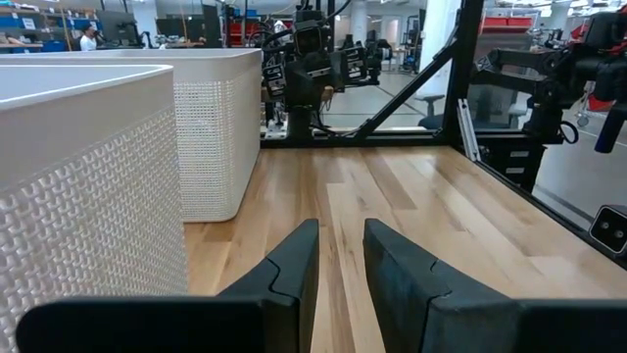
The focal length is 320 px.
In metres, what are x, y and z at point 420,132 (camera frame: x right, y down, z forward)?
(0.266, -0.117, 0.803)

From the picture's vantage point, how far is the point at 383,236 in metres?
0.090

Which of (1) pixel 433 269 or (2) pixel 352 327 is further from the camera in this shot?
(2) pixel 352 327

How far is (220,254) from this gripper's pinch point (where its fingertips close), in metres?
0.302

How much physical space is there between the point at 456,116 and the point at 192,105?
1.978 ft

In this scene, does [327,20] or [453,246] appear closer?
[453,246]

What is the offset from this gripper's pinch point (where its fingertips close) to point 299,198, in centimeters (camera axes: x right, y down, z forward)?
(-3.7, 1.2, 39.9)

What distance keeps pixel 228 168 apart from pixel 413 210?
0.278m

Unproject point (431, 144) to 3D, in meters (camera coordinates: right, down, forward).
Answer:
(0.282, -0.084, 0.772)

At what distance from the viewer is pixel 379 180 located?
1.897ft

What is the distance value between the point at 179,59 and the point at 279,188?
0.258m

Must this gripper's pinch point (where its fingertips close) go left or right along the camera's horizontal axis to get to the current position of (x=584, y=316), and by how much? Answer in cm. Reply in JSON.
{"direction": "right", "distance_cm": 2.0}

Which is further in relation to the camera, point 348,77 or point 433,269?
point 348,77

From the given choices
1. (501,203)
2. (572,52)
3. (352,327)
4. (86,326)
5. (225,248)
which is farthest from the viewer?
(572,52)

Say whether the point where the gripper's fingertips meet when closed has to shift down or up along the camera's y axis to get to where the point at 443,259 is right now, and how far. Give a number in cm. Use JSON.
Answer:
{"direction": "down", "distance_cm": 7.6}

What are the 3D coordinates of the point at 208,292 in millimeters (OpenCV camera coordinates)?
(-109, 115, 319)

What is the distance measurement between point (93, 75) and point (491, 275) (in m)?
0.412

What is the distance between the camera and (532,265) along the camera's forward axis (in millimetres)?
366

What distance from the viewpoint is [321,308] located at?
1.001 ft

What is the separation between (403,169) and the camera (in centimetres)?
63.0

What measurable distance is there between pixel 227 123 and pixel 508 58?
0.823m

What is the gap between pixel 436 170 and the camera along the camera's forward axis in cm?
62.6

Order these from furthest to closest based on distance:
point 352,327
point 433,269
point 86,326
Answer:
point 352,327 → point 433,269 → point 86,326

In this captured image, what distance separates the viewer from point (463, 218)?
0.461 m

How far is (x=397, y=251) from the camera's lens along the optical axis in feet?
0.260

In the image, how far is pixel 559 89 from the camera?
72.9 centimetres

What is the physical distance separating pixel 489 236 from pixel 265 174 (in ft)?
1.251
